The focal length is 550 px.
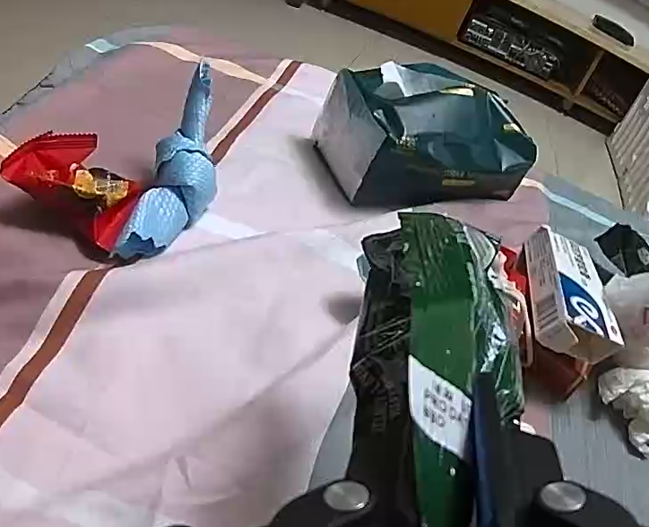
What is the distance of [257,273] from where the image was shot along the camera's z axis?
0.308 m

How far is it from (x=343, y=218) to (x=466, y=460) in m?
0.293

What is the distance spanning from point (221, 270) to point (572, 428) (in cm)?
22.0

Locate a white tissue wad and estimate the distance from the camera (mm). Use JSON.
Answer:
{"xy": [638, 399], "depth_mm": 287}

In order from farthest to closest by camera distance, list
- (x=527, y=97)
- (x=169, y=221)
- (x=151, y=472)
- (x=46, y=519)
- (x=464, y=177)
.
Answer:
(x=527, y=97) > (x=464, y=177) > (x=169, y=221) > (x=151, y=472) > (x=46, y=519)

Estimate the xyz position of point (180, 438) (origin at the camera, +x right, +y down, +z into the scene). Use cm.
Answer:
(-6.5, 7.4, 22.5)

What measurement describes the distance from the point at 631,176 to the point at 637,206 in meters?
0.194

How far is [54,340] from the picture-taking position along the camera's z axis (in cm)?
24.0

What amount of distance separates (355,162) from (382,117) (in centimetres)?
3.7

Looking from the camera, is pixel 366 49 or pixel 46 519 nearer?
pixel 46 519

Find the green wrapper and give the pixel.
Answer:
(436, 341)

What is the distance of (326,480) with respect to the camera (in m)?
0.230

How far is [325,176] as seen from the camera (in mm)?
406

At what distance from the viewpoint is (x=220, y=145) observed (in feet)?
1.301

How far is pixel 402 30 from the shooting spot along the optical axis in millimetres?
2252

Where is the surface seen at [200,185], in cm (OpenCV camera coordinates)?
(-7.5, -4.5, 32.0)

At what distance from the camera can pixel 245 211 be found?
0.351 m

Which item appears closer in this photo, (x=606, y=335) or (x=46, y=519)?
(x=46, y=519)

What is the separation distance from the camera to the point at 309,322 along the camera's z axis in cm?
29.6

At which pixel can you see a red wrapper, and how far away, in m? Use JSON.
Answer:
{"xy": [60, 179], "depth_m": 0.280}
